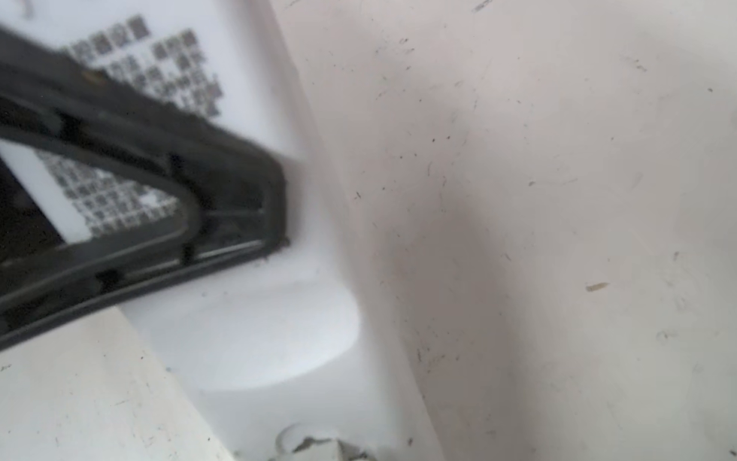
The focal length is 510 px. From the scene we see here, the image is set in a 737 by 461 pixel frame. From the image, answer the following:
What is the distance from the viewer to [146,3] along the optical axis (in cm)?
7.0

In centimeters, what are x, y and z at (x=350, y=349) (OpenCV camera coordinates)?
(-0.3, 2.3, 10.2)

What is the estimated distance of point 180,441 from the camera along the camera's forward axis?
211mm

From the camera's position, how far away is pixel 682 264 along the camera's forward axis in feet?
0.622

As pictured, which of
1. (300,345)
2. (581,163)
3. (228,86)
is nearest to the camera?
(228,86)

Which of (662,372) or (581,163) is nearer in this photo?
(662,372)

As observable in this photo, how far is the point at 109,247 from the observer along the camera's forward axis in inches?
3.19

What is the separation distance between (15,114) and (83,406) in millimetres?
202

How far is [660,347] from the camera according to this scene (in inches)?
7.03

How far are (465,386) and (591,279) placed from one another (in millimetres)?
64

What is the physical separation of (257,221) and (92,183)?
0.087 feet

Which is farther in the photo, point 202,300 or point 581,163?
point 581,163

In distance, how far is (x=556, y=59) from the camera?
0.248 metres

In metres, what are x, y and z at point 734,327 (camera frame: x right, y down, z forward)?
(0.132, 0.033, 0.175)

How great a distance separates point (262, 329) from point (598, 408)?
13.5cm

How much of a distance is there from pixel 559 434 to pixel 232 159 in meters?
0.155

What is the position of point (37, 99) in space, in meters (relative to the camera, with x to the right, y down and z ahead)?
(-0.042, -0.015, 0.068)

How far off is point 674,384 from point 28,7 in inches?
7.87

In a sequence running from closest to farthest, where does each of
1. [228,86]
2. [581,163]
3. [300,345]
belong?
[228,86], [300,345], [581,163]

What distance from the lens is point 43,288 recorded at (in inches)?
3.14

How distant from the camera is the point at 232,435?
0.113m

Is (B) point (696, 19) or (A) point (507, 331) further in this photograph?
(B) point (696, 19)

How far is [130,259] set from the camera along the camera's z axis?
0.080 m
